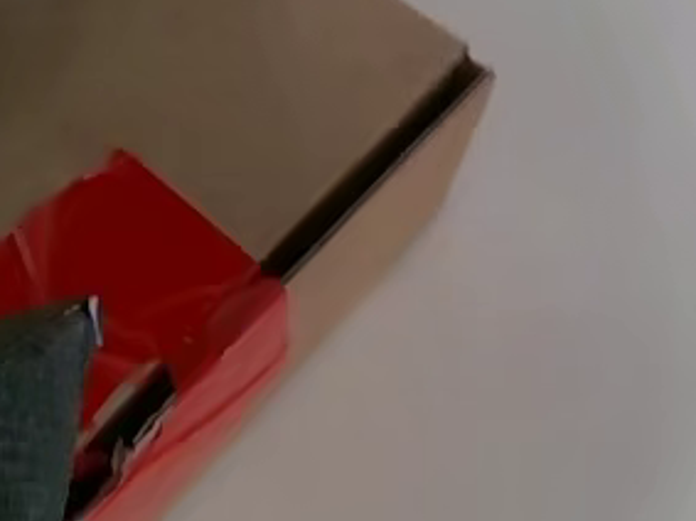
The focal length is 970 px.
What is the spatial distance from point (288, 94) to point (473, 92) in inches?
1.26

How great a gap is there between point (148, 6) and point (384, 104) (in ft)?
0.148

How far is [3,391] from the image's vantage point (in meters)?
0.078

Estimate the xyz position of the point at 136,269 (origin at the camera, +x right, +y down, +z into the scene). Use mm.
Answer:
(-32, 1, 147)

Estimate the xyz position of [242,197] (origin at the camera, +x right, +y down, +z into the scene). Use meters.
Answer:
(-0.017, -0.010, 0.154)

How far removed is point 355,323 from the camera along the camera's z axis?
207 millimetres

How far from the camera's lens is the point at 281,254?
15.2 centimetres

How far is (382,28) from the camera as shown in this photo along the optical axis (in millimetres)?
165

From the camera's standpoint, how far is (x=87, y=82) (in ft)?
0.532

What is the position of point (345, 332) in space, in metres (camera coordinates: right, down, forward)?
(-0.001, 0.015, 0.206)

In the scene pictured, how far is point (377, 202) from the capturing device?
0.163 meters

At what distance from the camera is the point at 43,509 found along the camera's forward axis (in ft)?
0.285

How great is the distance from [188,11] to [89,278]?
5.2 cm

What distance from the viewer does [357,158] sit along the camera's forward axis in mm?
156

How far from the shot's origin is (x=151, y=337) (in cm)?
14.3
